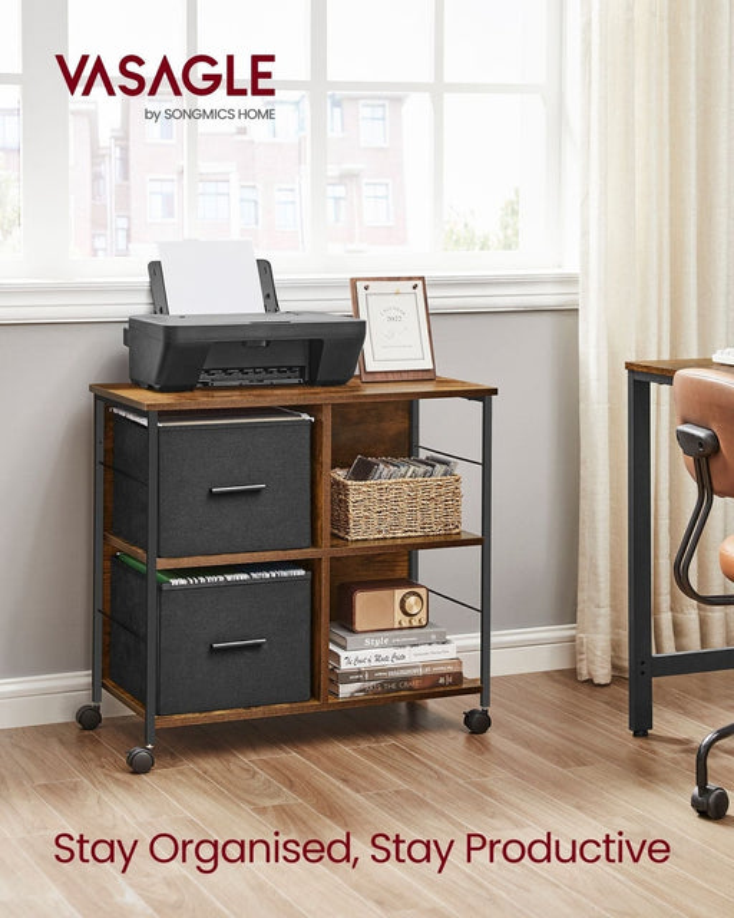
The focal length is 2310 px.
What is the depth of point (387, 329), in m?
5.206
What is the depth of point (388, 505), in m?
4.986
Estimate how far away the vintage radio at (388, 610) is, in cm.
510.3
